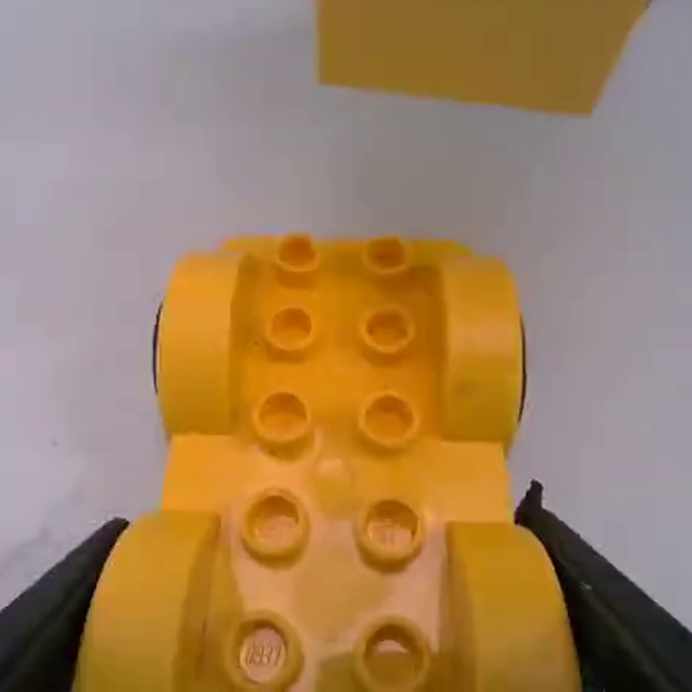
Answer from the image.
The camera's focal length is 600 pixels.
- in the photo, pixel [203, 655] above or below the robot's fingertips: below
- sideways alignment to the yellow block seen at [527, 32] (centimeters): right: 2.4
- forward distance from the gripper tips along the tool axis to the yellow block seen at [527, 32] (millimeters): 9
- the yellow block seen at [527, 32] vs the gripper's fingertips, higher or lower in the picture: higher
